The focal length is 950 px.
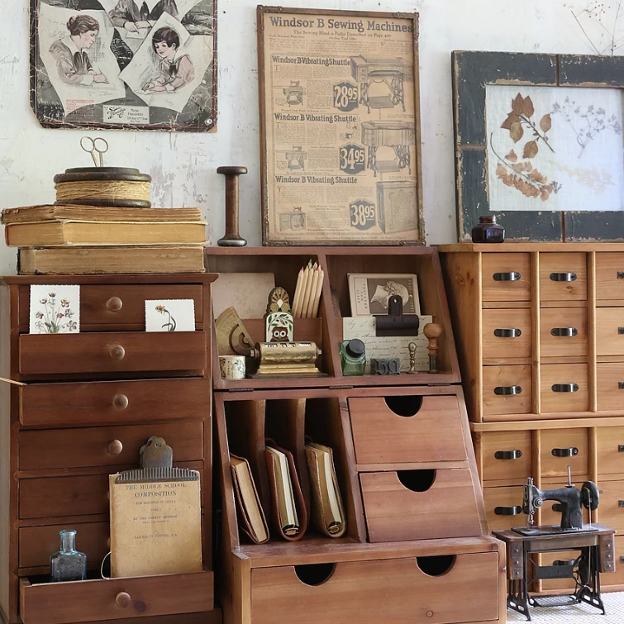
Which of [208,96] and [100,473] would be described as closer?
[100,473]

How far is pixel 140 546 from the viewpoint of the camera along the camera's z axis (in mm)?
2938

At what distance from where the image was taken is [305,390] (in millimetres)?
3282

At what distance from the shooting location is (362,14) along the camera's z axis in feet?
12.1

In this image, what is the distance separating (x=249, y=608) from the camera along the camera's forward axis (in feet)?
9.36

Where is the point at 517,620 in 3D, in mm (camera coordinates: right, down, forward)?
(684, 1024, 3152)

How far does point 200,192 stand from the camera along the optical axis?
355 centimetres

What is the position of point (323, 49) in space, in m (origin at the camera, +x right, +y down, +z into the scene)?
(0.04, -1.01, 3.64)

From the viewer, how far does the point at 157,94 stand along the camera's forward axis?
11.5 feet

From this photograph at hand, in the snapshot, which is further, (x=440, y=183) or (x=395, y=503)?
(x=440, y=183)

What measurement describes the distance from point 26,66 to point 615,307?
2317 mm

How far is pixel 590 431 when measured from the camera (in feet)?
11.4

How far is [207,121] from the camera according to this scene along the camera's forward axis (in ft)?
11.6

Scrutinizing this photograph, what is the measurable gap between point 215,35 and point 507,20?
119 cm

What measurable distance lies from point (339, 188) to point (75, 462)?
1.45 meters

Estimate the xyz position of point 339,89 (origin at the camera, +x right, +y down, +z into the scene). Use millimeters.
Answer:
(105, -860, 3657)

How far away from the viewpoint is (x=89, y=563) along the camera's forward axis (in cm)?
295

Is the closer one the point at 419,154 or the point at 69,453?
the point at 69,453

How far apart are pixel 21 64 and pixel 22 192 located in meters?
0.46

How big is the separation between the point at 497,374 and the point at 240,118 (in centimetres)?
135

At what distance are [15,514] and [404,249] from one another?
1.66m
